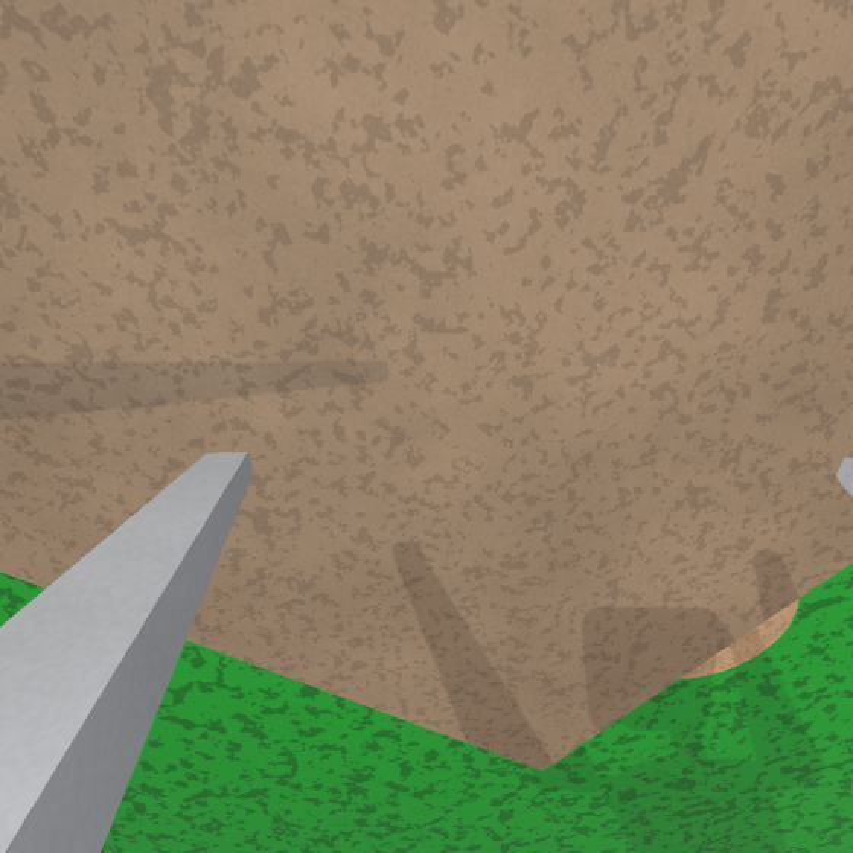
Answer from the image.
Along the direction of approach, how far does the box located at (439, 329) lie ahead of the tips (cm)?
4.1 centimetres
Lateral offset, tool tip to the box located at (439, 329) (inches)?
0.6 inches to the left
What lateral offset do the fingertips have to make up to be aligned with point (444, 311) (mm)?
15 millimetres to the left
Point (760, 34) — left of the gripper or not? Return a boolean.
false
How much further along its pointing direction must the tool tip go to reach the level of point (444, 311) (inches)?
1.6 inches
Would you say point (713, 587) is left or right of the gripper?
right
